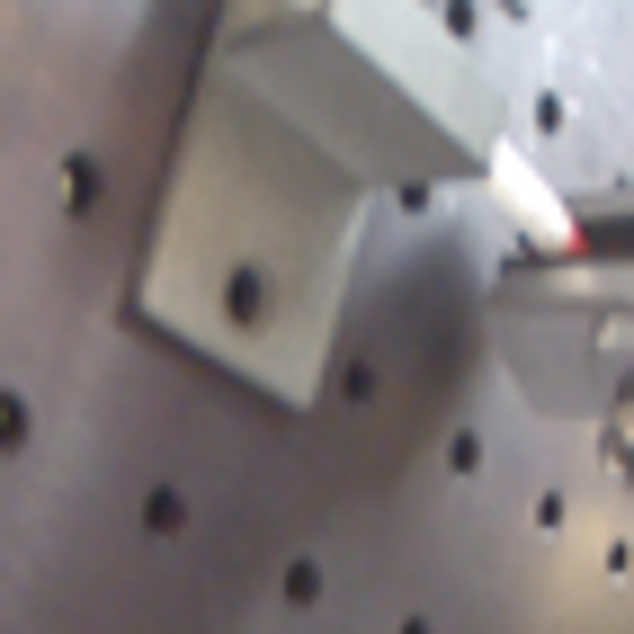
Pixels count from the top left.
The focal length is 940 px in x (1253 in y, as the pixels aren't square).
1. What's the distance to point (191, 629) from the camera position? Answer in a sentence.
The range from the camera to point (191, 629) is 12.6 cm.
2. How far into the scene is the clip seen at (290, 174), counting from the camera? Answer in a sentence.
Relative to the camera, the clip seen at (290, 174) sits at a depth of 12.9 cm.
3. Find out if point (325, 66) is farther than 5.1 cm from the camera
yes
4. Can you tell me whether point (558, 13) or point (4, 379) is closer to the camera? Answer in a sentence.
Of point (558, 13) and point (4, 379), the shallower in depth is point (4, 379).
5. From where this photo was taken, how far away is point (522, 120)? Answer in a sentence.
The z-distance from the camera to point (522, 120) is 16.1 cm.
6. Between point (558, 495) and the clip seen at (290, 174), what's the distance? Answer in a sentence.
As the crow flies, point (558, 495) to the clip seen at (290, 174) is 7.6 cm.
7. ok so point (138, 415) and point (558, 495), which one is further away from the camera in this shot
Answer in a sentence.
As for point (138, 415) and point (558, 495), the farther away is point (558, 495).
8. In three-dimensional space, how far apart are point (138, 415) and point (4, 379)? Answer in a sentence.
Measured point to point, point (138, 415) and point (4, 379) are 1.9 cm apart.
